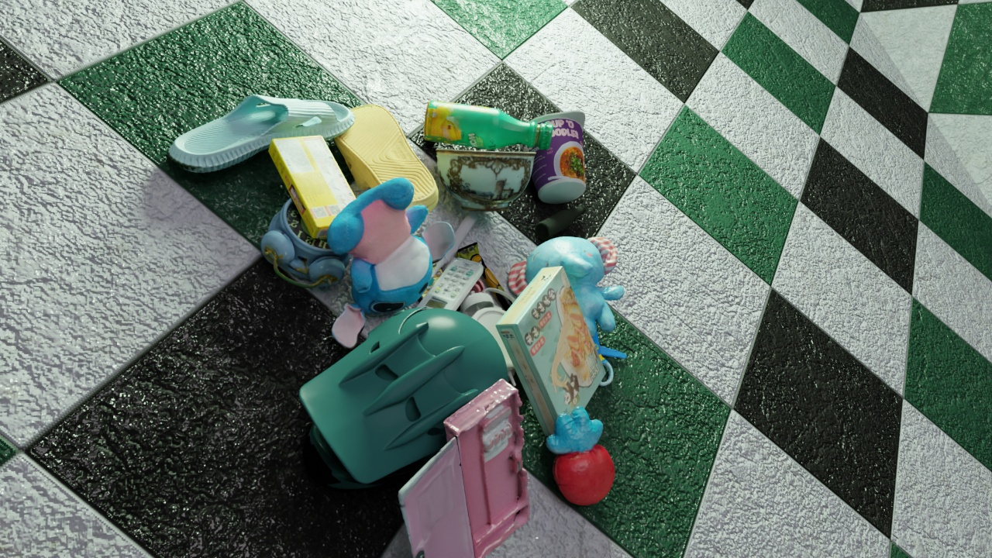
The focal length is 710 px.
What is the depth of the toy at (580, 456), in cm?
94.9
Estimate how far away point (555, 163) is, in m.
1.18
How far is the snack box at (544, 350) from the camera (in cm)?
99.1
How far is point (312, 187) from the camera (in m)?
0.93
